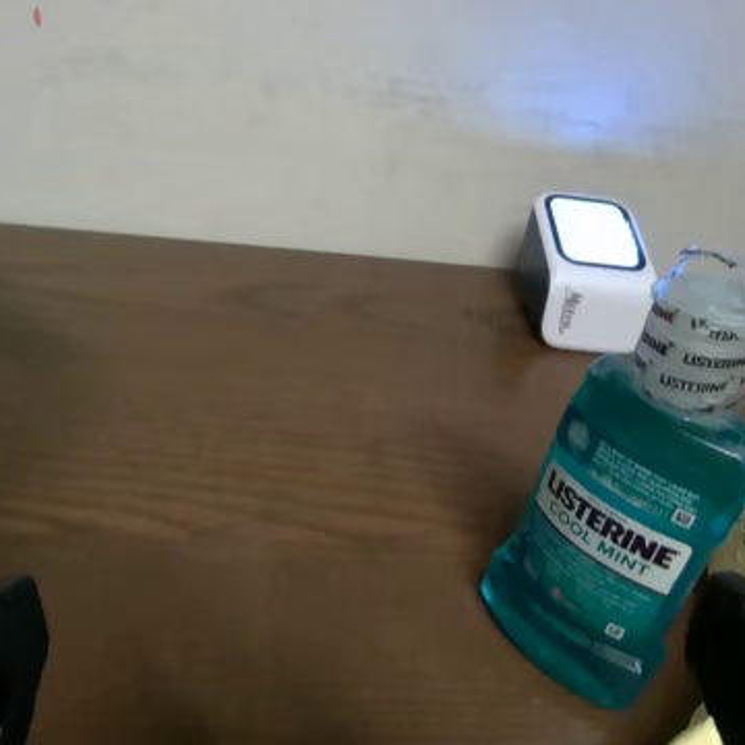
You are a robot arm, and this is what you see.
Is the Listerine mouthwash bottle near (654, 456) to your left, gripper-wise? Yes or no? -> No.
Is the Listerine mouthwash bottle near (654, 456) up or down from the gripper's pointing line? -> down
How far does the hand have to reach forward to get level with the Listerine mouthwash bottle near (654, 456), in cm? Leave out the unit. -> 11.4
